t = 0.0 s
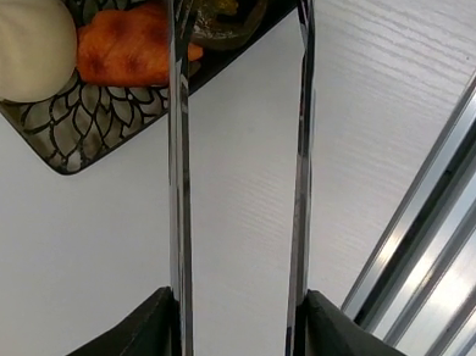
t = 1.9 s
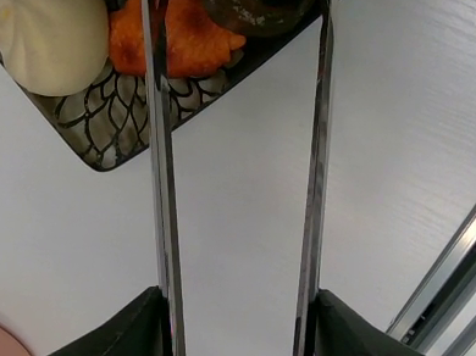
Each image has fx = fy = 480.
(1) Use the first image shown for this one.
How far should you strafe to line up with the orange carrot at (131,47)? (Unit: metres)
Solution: Left by 0.06 meters.
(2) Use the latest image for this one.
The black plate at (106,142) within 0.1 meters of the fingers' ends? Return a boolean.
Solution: False
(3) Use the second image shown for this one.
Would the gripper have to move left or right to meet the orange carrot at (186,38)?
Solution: Left.
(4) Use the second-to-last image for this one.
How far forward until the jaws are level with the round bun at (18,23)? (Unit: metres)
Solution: Approximately 0.13 meters.
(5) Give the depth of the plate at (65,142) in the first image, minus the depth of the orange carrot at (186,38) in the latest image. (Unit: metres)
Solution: 0.06 meters.
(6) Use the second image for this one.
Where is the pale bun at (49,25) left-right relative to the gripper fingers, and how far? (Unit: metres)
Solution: Left by 0.08 meters.
